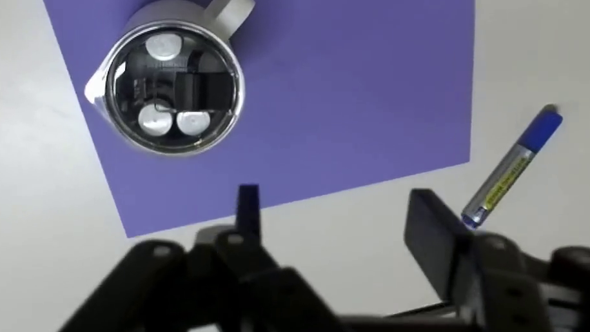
What is the distance between the camera and the purple sheet at pixel (353,75)?
A) 0.725 metres
B) 0.404 metres
C) 1.301 metres
D) 0.225 metres
B
is the blue marker pen at pixel (509,171) further away than 0.97 metres from cam
A) Yes
B) No
B
At what distance from the camera does pixel (404,52) appear?
A) 0.406 metres
B) 0.780 metres
A
For my depth test, please say which of pixel (566,316) and pixel (128,40) is the farther object.
A) pixel (128,40)
B) pixel (566,316)
A
Q: distance between pixel (227,24) and the blue marker pen at pixel (509,171)?
A) 0.199 metres
B) 0.319 metres
B
Pixel (80,66) vs pixel (227,24): is the first one nearer the camera?
A) Yes
B) No
B
Between the purple sheet at pixel (353,75) and pixel (266,93), how far is it?
A) 0.118 metres
B) 0.075 metres
B
